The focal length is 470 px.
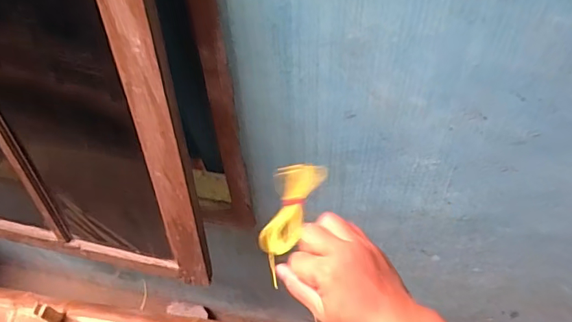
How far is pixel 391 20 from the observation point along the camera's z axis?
0.521 metres

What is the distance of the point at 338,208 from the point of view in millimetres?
844

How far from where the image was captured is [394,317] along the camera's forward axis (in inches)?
16.23

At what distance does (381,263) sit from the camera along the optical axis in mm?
440

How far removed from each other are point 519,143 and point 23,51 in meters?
1.026

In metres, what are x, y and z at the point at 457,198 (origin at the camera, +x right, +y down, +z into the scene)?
(0.270, 0.059, 0.739)

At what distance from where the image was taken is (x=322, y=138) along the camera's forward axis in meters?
0.709

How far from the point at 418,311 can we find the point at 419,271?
1.918 ft

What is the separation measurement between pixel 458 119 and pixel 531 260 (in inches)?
15.15

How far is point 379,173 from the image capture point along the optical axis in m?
0.740

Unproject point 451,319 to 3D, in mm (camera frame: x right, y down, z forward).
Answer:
(388, 370, 1100)

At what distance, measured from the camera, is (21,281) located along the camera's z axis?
1625mm

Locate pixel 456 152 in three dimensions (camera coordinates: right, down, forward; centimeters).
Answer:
(24.0, -1.1, 65.9)

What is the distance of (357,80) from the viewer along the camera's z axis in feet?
1.968

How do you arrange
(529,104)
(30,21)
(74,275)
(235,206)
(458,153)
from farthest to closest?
(74,275) > (30,21) > (235,206) > (458,153) > (529,104)

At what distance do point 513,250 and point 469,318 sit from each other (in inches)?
13.43

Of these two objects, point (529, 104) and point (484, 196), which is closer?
point (529, 104)

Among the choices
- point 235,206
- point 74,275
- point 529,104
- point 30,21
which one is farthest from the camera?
point 74,275

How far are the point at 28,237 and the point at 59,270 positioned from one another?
78.9 cm

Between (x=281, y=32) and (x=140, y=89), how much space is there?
183 mm

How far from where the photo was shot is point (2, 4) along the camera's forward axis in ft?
3.297

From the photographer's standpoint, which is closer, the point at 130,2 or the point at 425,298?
the point at 130,2

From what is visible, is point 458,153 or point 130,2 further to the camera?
point 458,153
